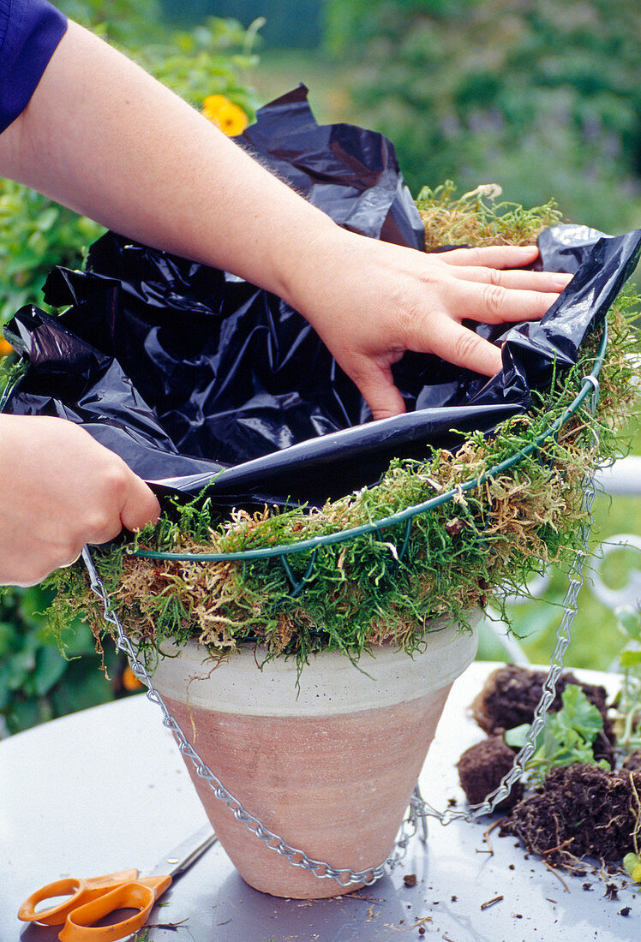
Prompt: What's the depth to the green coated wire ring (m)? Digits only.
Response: 0.679

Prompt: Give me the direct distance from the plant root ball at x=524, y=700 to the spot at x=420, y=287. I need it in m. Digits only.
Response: 0.344

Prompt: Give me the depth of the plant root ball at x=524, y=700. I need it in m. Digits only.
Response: 0.977

